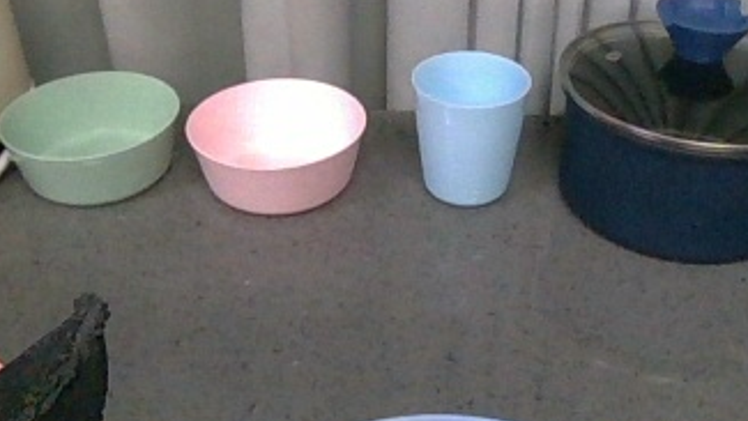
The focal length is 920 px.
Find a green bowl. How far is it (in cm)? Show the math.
Pixel: (88, 136)
Opposite edges: (1, 138), (173, 138)
Apparent span = 173 - 1 = 172 px
True span ≈ 11.1 cm
Distance = focal length · true span / apparent span = 920 · 11.1 / 172 = 59.4 cm
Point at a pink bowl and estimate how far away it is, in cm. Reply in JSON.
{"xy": [277, 141], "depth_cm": 64.2}
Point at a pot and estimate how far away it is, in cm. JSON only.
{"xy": [703, 123], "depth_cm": 51.9}
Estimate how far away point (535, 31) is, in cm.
66.1
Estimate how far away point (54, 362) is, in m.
0.086
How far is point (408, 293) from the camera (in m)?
0.523
